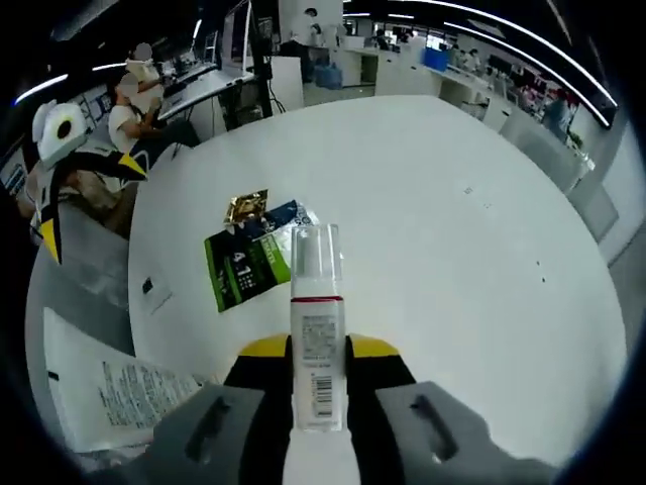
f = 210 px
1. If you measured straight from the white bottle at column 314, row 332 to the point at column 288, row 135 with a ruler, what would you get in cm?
Looks like 43.9 centimeters.
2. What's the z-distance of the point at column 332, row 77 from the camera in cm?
Its depth is about 247.8 centimeters.
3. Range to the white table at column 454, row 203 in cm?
About 30.3 centimeters.
